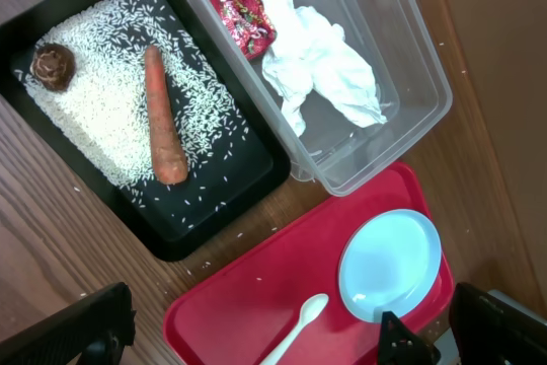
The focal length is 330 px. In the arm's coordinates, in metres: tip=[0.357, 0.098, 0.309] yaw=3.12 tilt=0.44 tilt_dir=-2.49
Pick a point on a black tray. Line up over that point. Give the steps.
Black tray: pixel (259, 166)
Spot straight below the gripper: (200, 163)
Offset right in the picture: about 0.071 m
Offset up in the picture: about -0.006 m
Picture right, in the arm's axes = (cos(yaw), sin(yaw)) = (cos(3.12), sin(3.12)) = (-1.000, 0.022)
Picture up, in the arm's axes = (-sin(yaw), cos(yaw)) = (-0.022, -1.000)
Move = offset right * picture right + offset up * picture up = 0.071 * (-1.000, 0.022) + (-0.006) * (-0.022, -1.000) = (-0.071, 0.008) m
Target = tip + move = (0.357, 0.098) + (-0.071, 0.008) = (0.286, 0.106) m
Distance to move = sqrt((-0.071)^2 + 0.008^2) = 0.071 m
Already lined up (within 0.02 m)? 0.071 >= 0.02, so no
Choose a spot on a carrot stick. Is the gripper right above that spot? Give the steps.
Carrot stick: pixel (167, 153)
Spot straight below the gripper: (200, 163)
Offset right in the picture: about -0.036 m
Offset up in the picture: about 0.016 m
Picture right, in the arm's axes = (cos(yaw), sin(yaw)) = (cos(3.12), sin(3.12)) = (-1.000, 0.022)
Picture up, in the arm's axes = (-sin(yaw), cos(yaw)) = (-0.022, -1.000)
Move = offset right * picture right + offset up * picture up = -0.036 * (-1.000, 0.022) + 0.016 * (-0.022, -1.000) = (0.036, -0.017) m
Target = tip + move = (0.357, 0.098) + (0.036, -0.017) = (0.393, 0.081) m
Distance to move = sqrt(0.036^2 + (-0.017)^2) = 0.040 m
Lined up (within 0.02 m)? 0.040 >= 0.02, so no
